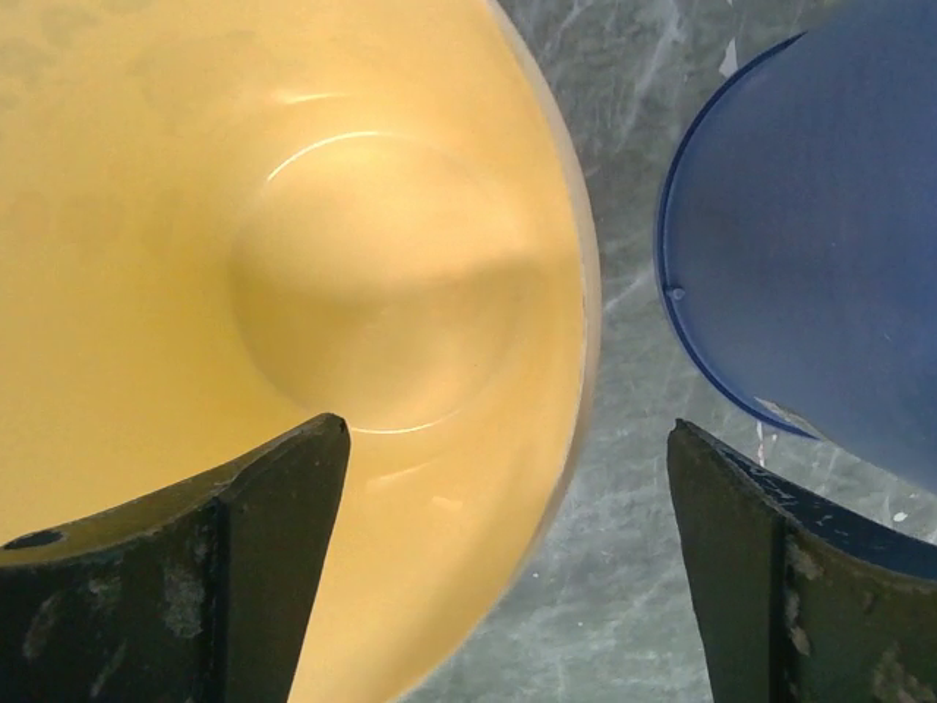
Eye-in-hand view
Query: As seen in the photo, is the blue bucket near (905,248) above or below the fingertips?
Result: above
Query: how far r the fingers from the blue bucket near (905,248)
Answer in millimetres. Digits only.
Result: 116
